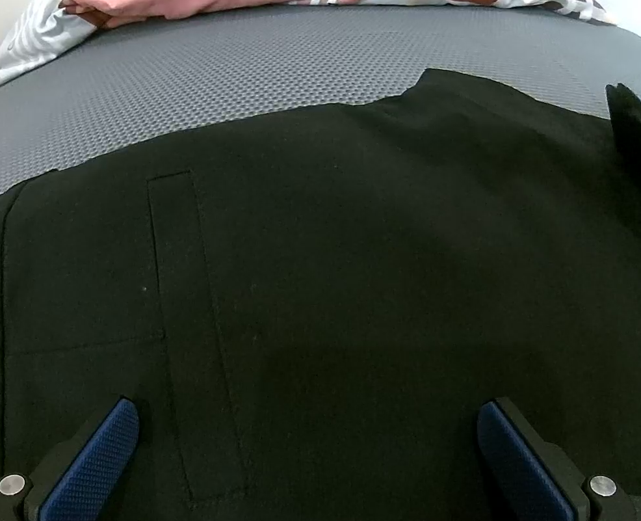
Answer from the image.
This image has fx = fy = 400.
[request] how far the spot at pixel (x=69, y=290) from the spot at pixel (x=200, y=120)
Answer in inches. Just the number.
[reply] 5.7
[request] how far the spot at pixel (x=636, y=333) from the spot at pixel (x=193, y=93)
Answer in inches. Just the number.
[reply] 11.4
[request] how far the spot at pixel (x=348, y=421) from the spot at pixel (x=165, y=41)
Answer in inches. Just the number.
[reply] 15.2
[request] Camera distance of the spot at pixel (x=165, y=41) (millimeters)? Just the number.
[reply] 335
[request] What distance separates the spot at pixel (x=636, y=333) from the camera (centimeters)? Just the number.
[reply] 12.0
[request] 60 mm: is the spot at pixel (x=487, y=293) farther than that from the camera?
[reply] Yes
